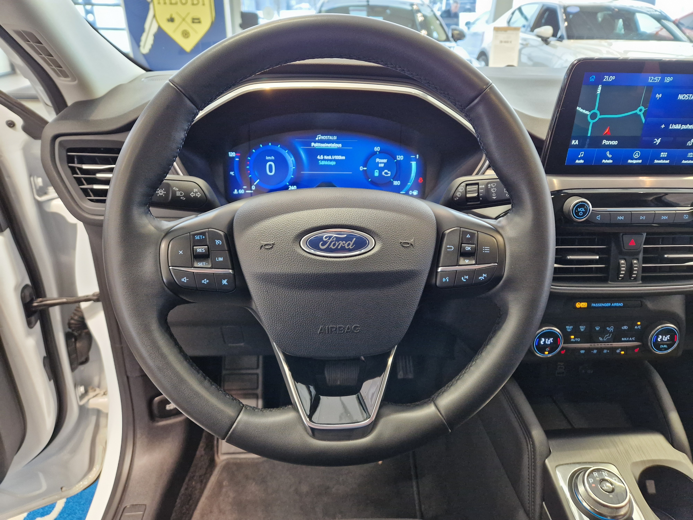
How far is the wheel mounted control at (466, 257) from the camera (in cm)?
39.0
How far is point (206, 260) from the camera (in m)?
0.36
